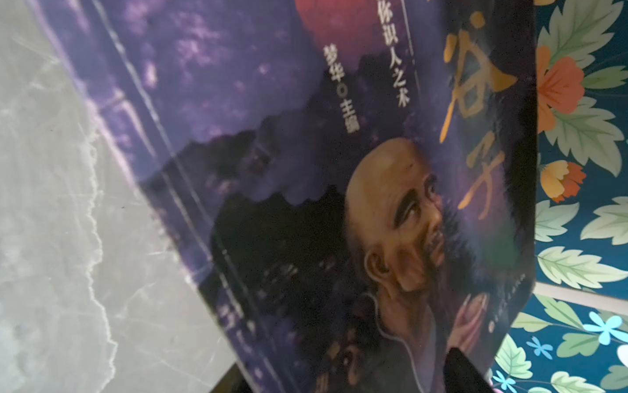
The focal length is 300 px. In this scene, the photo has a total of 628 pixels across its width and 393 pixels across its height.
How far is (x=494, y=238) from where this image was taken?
0.13 metres

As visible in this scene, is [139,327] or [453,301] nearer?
[453,301]

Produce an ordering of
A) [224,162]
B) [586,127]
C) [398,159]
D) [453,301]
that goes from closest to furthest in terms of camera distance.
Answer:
[224,162] < [398,159] < [453,301] < [586,127]

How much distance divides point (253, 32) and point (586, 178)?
30.4cm

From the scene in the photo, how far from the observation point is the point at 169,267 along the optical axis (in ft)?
0.52

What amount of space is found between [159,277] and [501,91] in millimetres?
177

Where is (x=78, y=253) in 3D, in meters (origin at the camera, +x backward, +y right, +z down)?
(-0.140, -0.099, 0.023)

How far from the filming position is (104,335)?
14.7 cm

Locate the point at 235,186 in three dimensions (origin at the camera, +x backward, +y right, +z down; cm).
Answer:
(-6.5, -1.6, -0.2)

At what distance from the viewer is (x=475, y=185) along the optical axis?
114 mm

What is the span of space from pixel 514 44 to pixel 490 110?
30 mm

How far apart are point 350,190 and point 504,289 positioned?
109 mm

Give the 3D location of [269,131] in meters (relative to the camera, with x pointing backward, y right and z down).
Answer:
(-0.068, -0.009, -0.014)

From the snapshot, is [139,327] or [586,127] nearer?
[139,327]

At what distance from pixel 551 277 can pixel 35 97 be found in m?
0.41

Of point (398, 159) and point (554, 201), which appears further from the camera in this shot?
point (554, 201)

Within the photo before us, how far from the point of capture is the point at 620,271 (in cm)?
24.0

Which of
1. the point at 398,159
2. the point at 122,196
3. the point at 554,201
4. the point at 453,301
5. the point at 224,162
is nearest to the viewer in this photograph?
the point at 224,162

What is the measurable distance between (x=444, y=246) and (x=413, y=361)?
4.0cm

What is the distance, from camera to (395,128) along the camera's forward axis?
8.8 centimetres

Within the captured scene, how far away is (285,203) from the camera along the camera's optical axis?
0.07 m

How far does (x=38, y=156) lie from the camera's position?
0.13 meters

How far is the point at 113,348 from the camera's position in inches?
5.86
